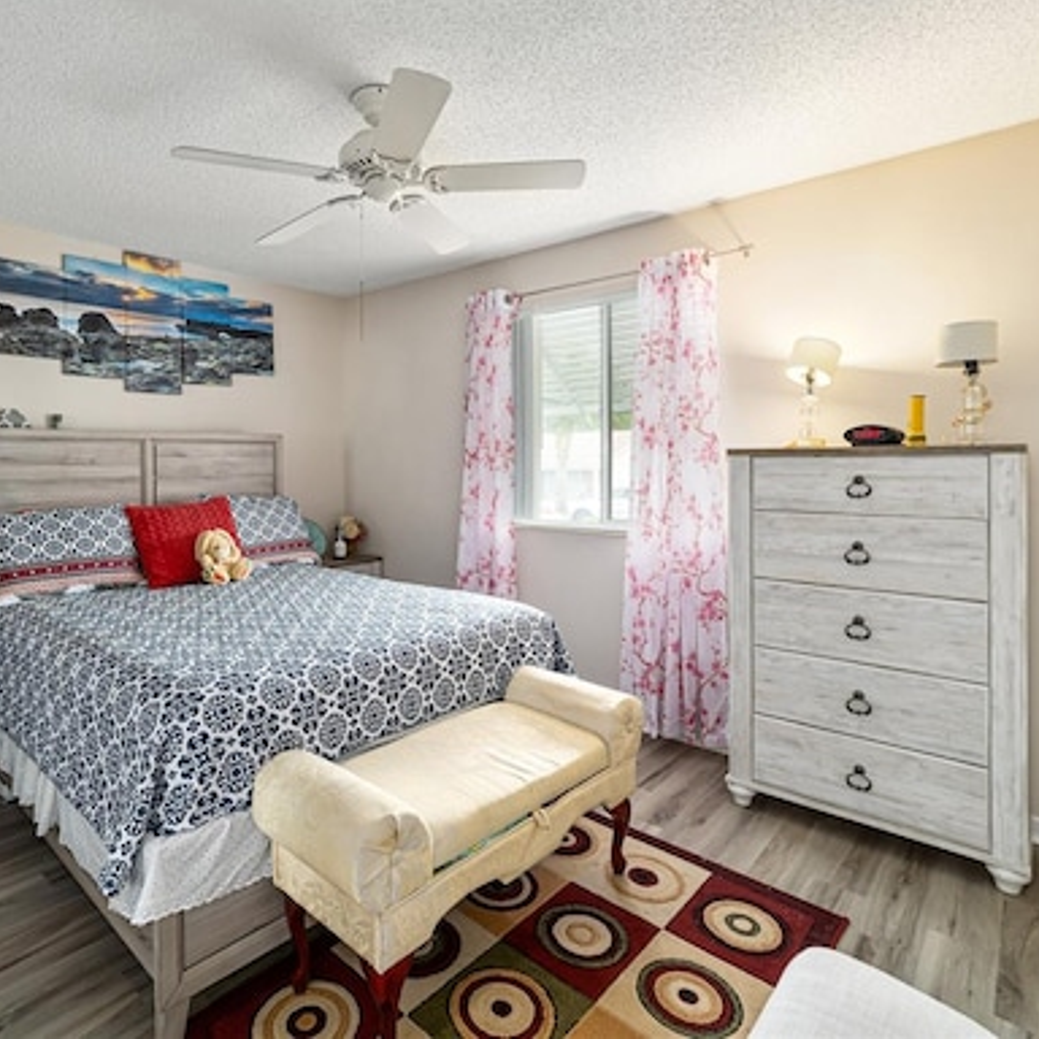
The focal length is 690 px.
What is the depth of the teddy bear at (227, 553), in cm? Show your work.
Edge pixels: (195, 559), (250, 559)
Physical span: about 25.6 cm
Span in the image = 250 - 195 = 55 px
Depth = focal length * physical span / span in the image = 690 * 25.6 / 55 = 321.2 cm
